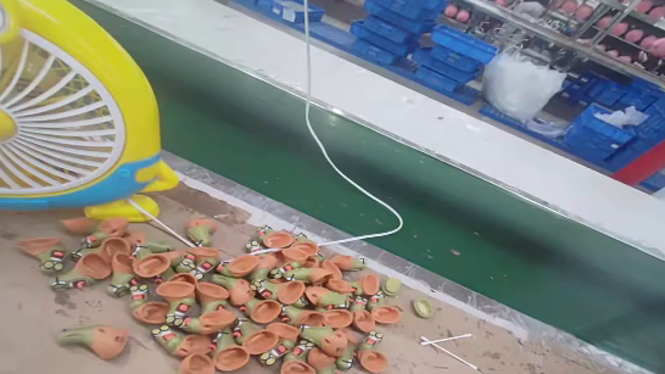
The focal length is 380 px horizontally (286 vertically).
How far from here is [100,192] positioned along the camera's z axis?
1.284ft

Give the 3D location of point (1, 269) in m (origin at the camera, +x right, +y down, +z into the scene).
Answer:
(-0.312, 0.105, 0.350)

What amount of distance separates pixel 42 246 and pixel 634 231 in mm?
1093

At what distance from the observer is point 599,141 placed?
3.448 meters

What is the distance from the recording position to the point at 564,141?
3567mm

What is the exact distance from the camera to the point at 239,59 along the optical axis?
0.962m

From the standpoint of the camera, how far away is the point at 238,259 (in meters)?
0.392

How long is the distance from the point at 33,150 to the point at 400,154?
1.966ft

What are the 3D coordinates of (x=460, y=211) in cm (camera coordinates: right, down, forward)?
(23.1, 6.4, 68.5)

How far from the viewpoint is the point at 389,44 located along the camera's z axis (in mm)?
3452

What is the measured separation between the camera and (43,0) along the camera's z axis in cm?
30.7

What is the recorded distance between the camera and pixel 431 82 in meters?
3.485

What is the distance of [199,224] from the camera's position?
1.433 feet

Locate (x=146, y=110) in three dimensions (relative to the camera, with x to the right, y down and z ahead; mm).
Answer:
(-164, -84, 368)

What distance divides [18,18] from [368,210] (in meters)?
0.456

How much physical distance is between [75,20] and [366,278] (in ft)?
1.285
